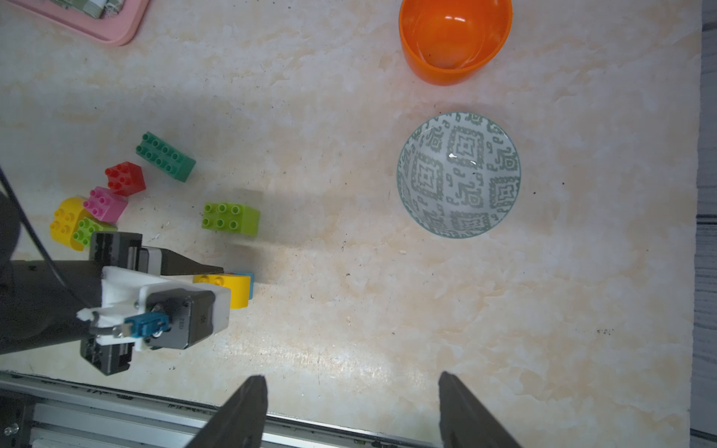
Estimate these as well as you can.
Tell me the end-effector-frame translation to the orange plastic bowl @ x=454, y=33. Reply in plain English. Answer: Your fingertips get to the orange plastic bowl @ x=454, y=33 if you move the hand 109 mm to the right, 153 mm up and 285 mm forward.
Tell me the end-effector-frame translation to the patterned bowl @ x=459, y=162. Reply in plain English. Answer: Your fingertips get to the patterned bowl @ x=459, y=162 if you move the hand 113 mm to the right, 33 mm up and 219 mm forward.
